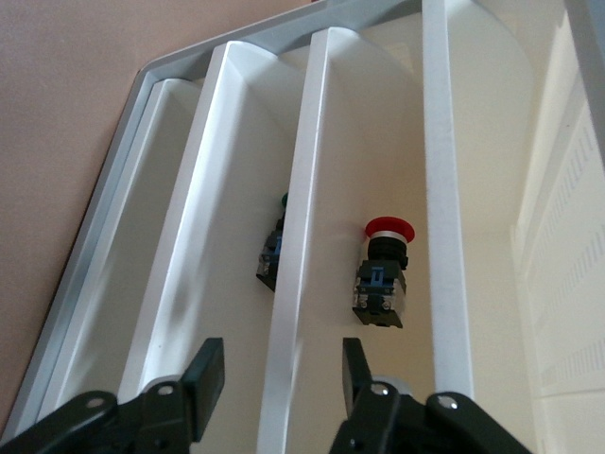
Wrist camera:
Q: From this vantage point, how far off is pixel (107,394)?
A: 11.1 cm
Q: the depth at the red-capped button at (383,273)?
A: 25.8 cm
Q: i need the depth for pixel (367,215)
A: 30.2 cm
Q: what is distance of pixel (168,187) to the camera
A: 25.0 cm
